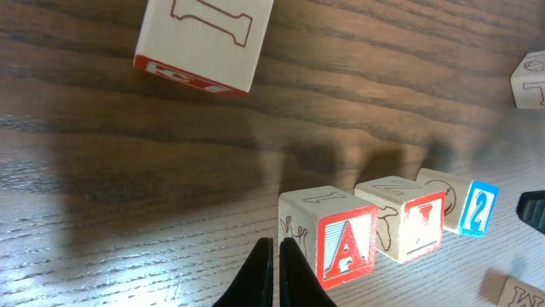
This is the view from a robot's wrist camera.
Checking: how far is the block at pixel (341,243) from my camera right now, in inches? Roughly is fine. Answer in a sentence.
The block at pixel (341,243) sits about 4 inches away.

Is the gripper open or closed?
The gripper looks closed, with its two black fingertips close together.

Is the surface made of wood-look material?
Yes, it has wood grain.

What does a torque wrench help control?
How tightly a bolt is turned.

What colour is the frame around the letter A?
The frame around the letter A is red.

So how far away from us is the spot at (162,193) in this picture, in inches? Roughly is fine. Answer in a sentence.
I'd say 4 inches.

